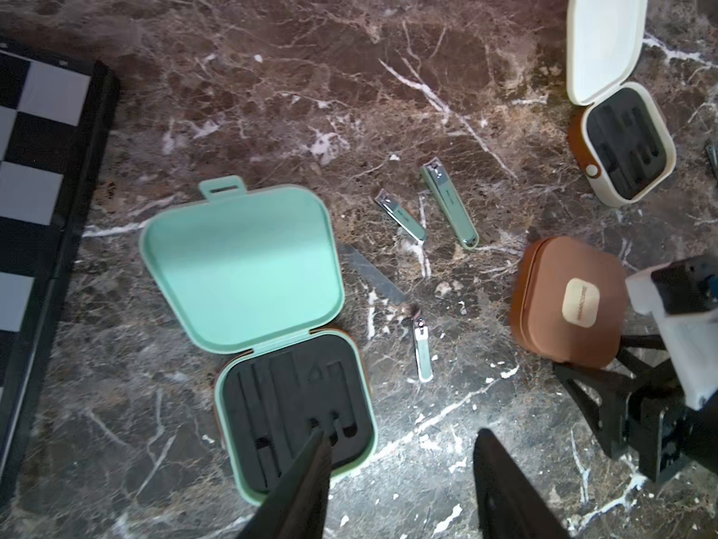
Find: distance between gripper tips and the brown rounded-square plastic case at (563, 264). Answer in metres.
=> Right now, the brown rounded-square plastic case at (563, 264) is 0.258 metres from the gripper tips.
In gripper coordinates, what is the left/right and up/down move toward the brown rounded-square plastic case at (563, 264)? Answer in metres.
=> The sideways and vertical offset from the gripper's axis to the brown rounded-square plastic case at (563, 264) is 0.155 metres to the right and 0.041 metres down.
